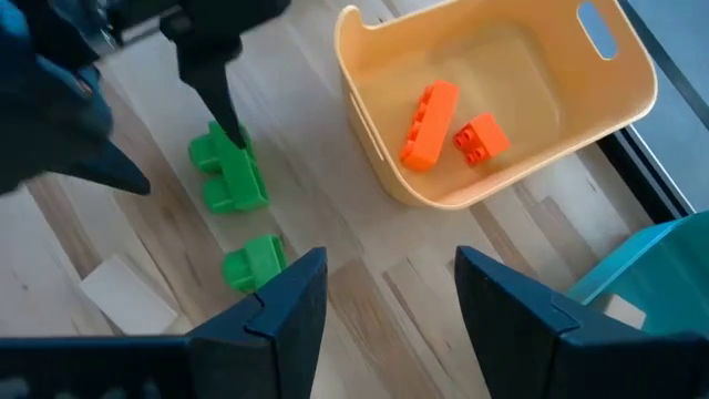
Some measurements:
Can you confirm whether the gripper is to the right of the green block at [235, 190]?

yep

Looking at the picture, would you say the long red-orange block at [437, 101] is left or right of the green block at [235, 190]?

right

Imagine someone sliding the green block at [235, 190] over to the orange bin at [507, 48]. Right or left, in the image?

right

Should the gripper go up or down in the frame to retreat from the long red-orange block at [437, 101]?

down

